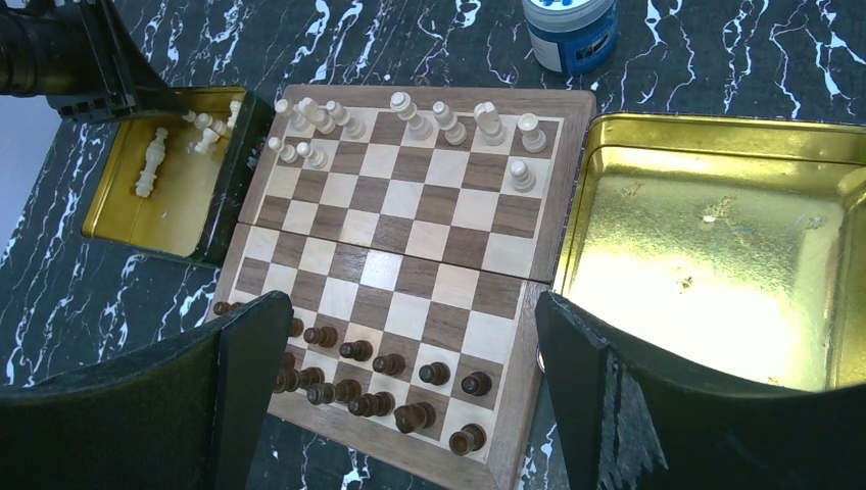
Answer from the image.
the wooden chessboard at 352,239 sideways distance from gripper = 0.055 m left
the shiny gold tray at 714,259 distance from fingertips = 0.227 m
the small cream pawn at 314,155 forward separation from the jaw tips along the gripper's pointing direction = 0.228 m
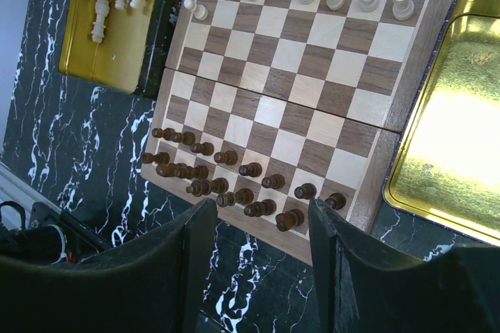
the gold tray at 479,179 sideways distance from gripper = 0.177 m right
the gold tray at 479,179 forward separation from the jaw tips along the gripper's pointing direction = 0.068 m
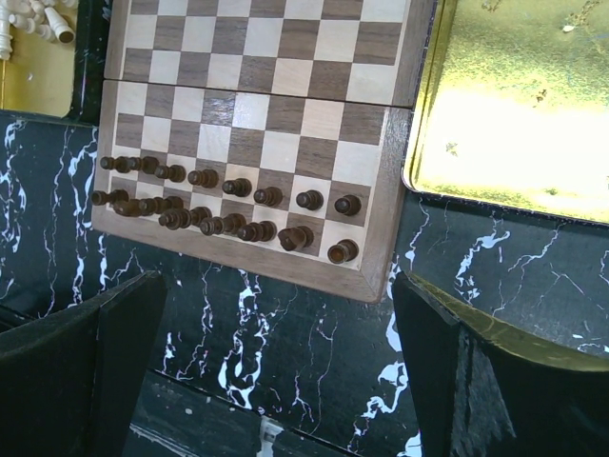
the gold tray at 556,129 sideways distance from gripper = 0.184 m right
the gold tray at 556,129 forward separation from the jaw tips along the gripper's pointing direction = 0.146 m
